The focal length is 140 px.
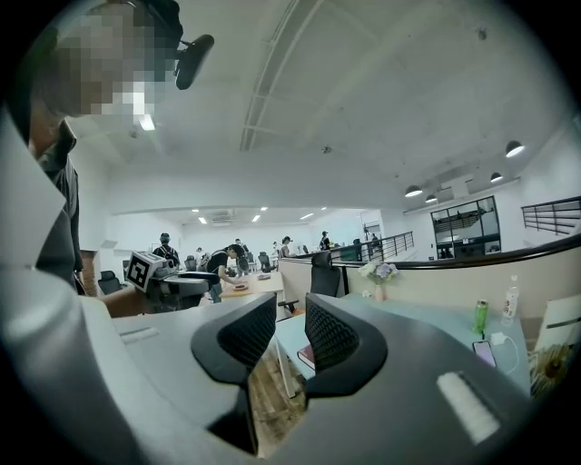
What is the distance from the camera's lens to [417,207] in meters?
5.261

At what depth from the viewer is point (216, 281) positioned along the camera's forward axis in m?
0.293

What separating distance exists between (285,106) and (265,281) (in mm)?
2949

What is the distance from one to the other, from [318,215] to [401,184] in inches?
149.47

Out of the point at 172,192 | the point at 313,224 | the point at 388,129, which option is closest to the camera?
the point at 172,192

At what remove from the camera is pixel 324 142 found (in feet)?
9.321

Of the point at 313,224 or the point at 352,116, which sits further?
the point at 313,224

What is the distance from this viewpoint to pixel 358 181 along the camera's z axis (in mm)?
3894

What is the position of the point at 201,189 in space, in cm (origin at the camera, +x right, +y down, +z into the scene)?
(-173.4, -69.1, 227.4)

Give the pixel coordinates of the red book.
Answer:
[304, 357]

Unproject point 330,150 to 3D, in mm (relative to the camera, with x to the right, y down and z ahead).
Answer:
(717, -1396, 2290)

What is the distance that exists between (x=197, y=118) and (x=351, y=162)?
3.828 m

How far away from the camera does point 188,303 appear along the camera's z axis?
0.686 ft

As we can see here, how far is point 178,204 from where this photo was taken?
206.8cm

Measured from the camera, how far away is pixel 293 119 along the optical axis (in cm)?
219.9

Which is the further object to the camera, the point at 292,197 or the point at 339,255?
the point at 339,255

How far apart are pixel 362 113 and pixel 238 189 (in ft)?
9.527

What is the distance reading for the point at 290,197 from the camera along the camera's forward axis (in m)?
3.011
